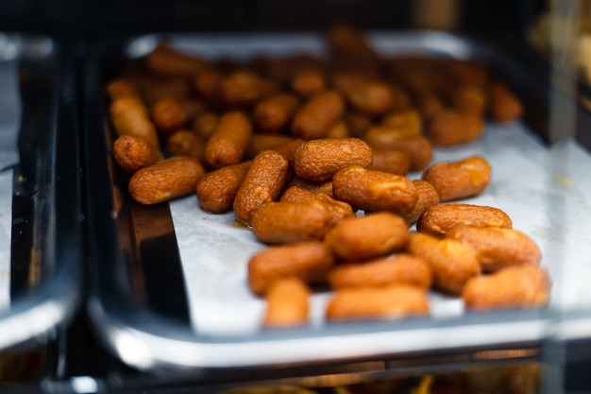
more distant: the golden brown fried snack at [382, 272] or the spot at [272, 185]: spot at [272, 185]
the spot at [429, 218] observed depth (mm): 897
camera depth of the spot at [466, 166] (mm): 984
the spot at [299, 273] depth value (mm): 805
